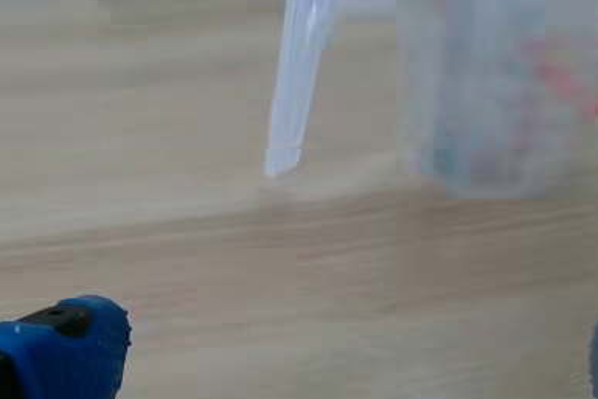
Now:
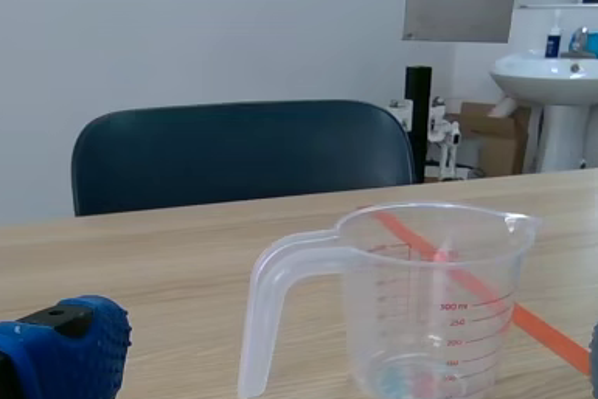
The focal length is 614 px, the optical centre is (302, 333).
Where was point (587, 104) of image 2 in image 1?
out of view
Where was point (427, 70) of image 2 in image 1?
out of view
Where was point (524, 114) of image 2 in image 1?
out of view
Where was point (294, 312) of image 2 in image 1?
[335, 96]
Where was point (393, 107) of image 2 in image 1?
out of view
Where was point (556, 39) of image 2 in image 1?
out of view
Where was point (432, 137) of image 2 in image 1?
out of view
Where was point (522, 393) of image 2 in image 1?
out of view
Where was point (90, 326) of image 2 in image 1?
on the gripper
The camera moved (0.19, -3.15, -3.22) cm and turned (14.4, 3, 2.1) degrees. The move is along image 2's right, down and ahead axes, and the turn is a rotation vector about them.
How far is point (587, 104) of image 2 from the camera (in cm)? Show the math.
In image 1: out of view, so can't triangulate
Estimated depth ≈ 234.0 cm
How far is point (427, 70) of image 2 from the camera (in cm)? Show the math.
In image 1: out of view, so can't triangulate
Estimated depth ≈ 185.4 cm
